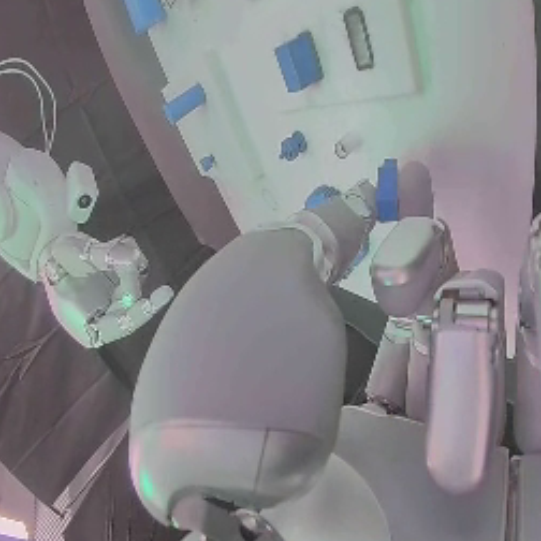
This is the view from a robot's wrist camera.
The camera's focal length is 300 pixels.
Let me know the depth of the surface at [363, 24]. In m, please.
0.107m
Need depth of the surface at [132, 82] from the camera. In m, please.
0.503m
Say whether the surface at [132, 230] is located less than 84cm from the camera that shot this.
No
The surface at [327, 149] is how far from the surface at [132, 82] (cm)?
49.2cm
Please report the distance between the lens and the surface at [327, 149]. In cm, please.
19.1cm
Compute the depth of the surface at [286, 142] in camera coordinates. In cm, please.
20.2cm
